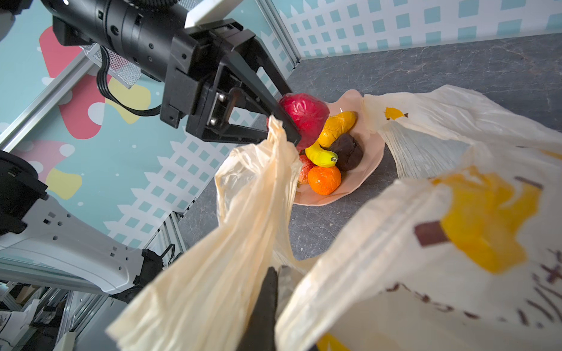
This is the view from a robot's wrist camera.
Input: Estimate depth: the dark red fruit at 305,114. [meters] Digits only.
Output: 0.152
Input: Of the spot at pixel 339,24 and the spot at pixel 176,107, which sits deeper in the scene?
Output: spot at pixel 339,24
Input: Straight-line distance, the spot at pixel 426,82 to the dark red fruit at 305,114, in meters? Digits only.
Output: 0.384
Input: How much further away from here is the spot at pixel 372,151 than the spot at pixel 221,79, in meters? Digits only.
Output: 0.219
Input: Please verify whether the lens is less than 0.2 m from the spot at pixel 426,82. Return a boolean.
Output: false
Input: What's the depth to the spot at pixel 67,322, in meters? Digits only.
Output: 0.728
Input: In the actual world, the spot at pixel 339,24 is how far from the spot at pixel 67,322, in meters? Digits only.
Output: 1.308
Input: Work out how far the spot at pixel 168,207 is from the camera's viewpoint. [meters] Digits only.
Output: 0.704
